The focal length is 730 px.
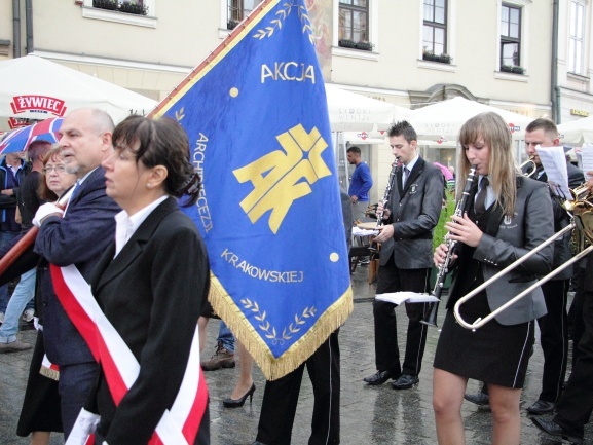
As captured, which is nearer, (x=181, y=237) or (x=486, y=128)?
(x=181, y=237)

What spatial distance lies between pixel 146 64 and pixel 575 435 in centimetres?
1222

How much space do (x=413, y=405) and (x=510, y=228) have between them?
212 centimetres

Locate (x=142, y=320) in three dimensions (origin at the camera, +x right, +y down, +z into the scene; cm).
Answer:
(-47, 30, 224)

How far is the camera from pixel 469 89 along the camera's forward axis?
21.2 meters

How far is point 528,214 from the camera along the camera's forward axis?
11.7 feet

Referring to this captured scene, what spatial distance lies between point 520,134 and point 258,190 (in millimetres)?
9946

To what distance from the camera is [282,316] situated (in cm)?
341

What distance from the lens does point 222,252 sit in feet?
11.2

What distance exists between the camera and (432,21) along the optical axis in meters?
20.2

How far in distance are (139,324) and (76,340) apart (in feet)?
3.05

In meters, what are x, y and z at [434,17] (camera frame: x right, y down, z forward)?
(3.84, -5.70, 20.29)

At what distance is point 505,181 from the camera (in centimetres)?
356

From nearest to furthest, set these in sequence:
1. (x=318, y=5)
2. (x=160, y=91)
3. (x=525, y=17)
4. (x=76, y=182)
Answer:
(x=76, y=182), (x=318, y=5), (x=160, y=91), (x=525, y=17)

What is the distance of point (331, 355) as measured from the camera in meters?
4.01

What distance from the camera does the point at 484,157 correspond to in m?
3.60

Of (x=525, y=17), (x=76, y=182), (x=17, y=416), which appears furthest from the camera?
(x=525, y=17)

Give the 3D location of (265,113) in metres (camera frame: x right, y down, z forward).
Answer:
(-0.15, -0.51, 3.45)

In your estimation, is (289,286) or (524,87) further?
(524,87)

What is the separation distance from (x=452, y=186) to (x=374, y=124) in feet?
12.8

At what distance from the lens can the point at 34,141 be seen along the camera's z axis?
21.9ft

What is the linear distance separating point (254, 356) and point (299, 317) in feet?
0.91

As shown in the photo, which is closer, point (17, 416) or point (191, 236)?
point (191, 236)
